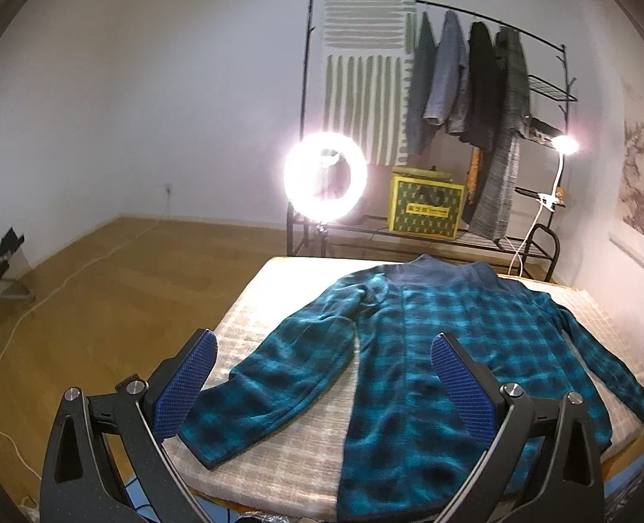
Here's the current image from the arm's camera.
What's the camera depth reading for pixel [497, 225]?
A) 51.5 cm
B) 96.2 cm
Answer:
B
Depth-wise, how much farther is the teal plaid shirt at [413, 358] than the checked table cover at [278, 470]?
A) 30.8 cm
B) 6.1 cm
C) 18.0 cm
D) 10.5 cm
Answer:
C
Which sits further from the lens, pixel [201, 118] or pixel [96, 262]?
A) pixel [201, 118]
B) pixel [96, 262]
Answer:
A
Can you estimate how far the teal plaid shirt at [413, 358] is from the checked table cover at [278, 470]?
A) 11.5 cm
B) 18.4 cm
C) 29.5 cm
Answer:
C
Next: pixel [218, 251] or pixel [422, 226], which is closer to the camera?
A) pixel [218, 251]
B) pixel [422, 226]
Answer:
B
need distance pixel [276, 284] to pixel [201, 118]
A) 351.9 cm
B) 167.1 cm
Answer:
B
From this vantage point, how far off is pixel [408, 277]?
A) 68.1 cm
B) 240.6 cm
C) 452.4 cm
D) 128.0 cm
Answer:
A
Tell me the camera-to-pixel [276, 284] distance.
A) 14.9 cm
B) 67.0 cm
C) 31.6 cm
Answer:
B
